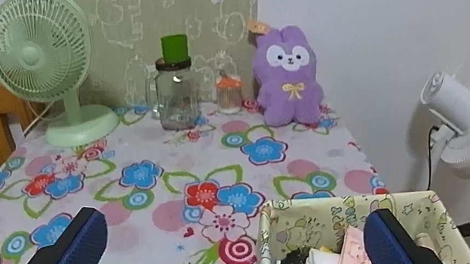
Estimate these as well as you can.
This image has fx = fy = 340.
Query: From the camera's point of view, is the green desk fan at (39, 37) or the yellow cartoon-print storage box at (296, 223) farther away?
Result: green desk fan
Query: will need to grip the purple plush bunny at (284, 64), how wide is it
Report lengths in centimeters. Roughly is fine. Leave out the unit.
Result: 12
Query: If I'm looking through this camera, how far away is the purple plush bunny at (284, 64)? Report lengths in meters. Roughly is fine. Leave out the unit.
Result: 0.67
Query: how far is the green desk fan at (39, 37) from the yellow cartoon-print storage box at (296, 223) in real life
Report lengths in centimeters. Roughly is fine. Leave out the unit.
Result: 49
